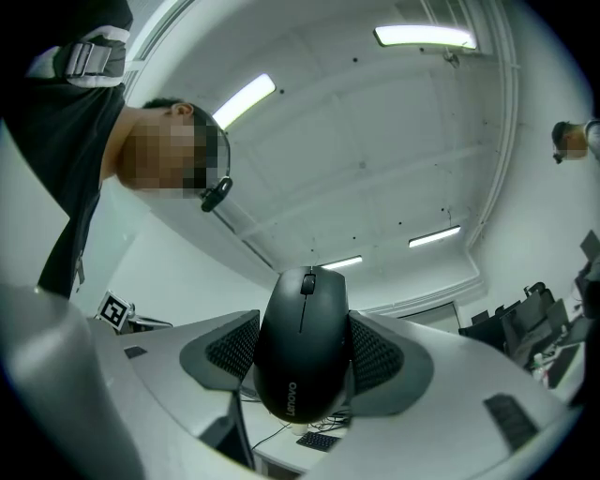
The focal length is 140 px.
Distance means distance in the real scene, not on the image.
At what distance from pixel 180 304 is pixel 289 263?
279.7 centimetres

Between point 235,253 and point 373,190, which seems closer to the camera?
point 373,190

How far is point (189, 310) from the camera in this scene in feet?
5.253

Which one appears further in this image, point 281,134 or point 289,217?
point 289,217

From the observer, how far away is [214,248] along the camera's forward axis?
246.6cm

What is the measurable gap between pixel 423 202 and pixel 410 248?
1360mm

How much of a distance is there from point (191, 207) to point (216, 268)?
1.266m

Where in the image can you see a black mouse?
(302, 342)

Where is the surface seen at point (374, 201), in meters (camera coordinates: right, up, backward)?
(1.341, 0.757, -2.480)

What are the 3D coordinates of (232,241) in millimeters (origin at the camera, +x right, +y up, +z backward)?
(-1606, -10, -3023)

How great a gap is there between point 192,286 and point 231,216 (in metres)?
1.698

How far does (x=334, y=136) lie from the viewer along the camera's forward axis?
1.756 m

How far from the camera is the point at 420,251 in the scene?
10.903 feet

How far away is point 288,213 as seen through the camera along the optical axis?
2614 millimetres

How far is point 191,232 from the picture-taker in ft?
6.976

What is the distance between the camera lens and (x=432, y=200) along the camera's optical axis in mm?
2264

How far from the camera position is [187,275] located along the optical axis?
178.2cm

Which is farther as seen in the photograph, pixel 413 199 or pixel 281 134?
pixel 413 199
